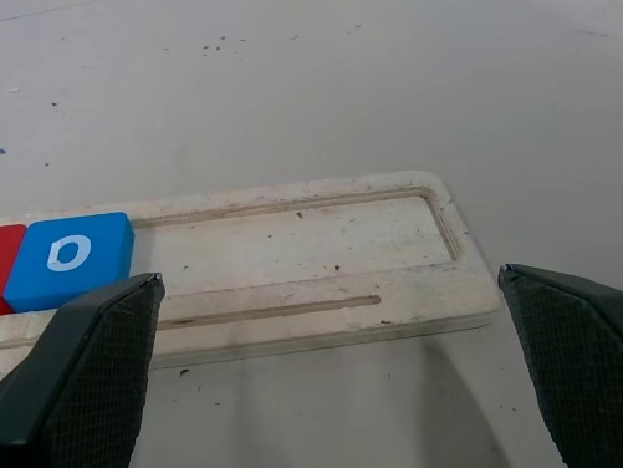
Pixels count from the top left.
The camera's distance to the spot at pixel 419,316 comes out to 5.3 in.
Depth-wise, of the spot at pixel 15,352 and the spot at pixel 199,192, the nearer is the spot at pixel 15,352.
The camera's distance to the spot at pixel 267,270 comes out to 5.8 in.
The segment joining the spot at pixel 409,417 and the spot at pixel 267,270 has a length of 2.3 in.
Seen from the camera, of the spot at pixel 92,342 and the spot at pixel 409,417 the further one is the spot at pixel 409,417.
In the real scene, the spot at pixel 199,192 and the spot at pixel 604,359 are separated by 5.3 in, point to point.
